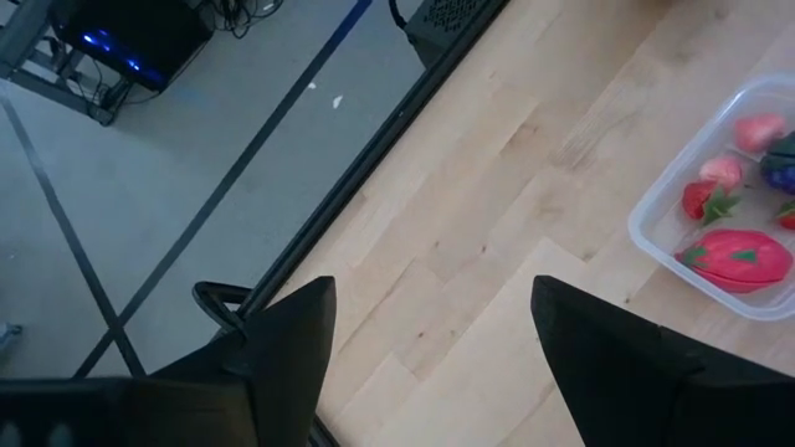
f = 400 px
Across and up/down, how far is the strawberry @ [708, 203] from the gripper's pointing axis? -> Aligning the claw with the strawberry @ [708, 203] in the gripper's frame takes 23.7cm right and 3.6cm down.
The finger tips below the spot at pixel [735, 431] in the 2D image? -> No.
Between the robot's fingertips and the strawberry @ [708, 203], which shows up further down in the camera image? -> The robot's fingertips are further down in the camera image.
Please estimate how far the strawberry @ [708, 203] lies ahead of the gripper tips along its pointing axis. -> Approximately 21.3cm.
